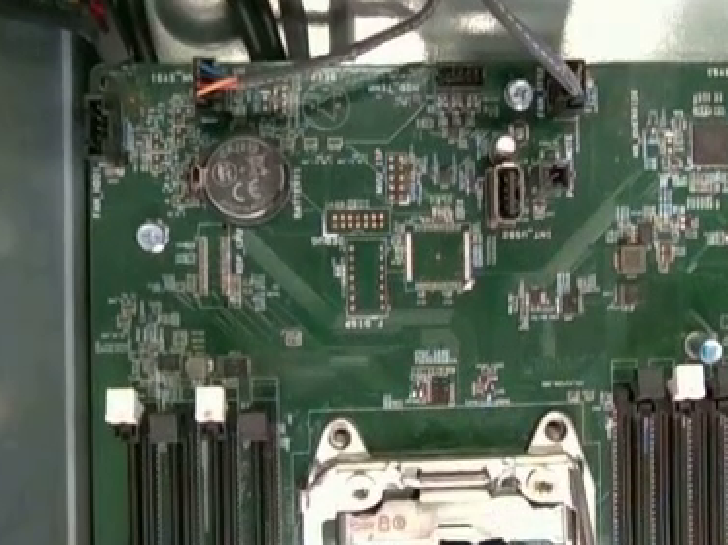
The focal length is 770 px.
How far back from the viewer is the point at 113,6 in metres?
0.20

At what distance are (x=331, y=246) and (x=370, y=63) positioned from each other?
48 millimetres

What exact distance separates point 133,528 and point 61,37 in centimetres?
12.2

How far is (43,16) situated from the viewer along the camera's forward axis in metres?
0.15

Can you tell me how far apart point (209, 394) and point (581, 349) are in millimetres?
94

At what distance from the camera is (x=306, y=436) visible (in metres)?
0.20

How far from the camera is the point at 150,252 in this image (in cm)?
19.9

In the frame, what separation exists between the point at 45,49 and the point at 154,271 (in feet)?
0.19

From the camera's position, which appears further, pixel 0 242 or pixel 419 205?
pixel 419 205

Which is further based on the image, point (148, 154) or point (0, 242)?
point (148, 154)

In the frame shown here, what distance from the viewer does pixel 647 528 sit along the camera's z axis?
195 mm

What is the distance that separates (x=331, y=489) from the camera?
196 mm

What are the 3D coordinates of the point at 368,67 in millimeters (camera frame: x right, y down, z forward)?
(1, -53, 198)

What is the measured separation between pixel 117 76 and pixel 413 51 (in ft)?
0.25

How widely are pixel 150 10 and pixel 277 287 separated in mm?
85

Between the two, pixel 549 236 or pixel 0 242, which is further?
pixel 549 236

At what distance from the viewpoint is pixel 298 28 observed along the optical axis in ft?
0.70

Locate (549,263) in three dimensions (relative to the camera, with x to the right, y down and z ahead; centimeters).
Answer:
(4.8, -0.2, 19.8)

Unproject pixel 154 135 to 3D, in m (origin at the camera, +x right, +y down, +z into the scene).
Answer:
(-0.053, -0.035, 0.199)

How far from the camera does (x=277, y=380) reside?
199 mm

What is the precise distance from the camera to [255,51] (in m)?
0.21
